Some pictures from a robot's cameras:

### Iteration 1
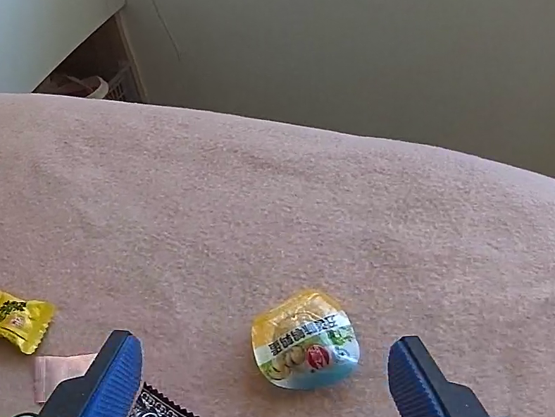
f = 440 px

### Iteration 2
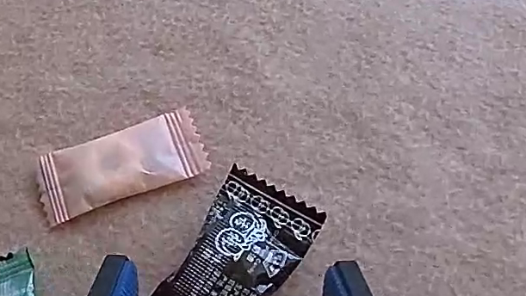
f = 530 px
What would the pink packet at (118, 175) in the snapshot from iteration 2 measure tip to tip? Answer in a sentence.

A ruler laid along the pink packet at (118, 175) in the snapshot from iteration 2 would read about 1.9 inches.

